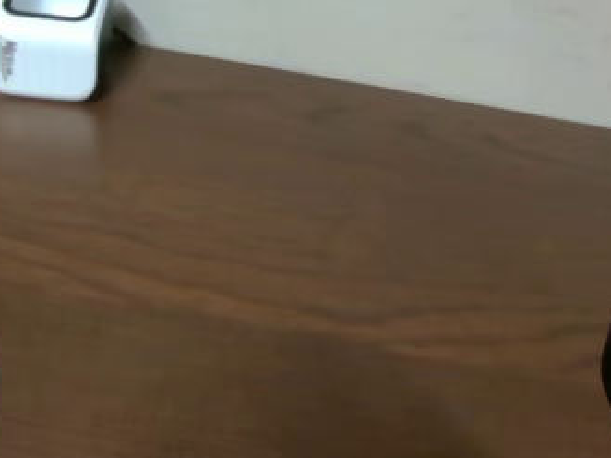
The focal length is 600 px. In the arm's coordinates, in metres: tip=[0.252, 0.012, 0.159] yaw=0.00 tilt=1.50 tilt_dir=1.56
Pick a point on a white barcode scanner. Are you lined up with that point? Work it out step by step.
White barcode scanner: pixel (48, 23)
Going straight down, the gripper lands: below the picture
Gap right in the picture ≈ -0.180 m
Gap up in the picture ≈ 0.381 m
Picture right, in the arm's axes = (cos(yaw), sin(yaw)) = (cos(0.00), sin(0.00)) = (1.000, 0.000)
Picture up, in the arm's axes = (-sin(yaw), cos(yaw)) = (0.000, 1.000)
Move = gap right × picture right + gap up × picture up = -0.180 × (1.000, 0.000) + 0.381 × (0.000, 1.000) = (-0.180, 0.381) m
Target = tip + move = (0.252, 0.012) + (-0.180, 0.381) = (0.072, 0.393) m
Length of the move = √((-0.180)² + 0.381²) = 0.421 m
Lined up (within 0.02 m)? 0.421 ≥ 0.02, so no
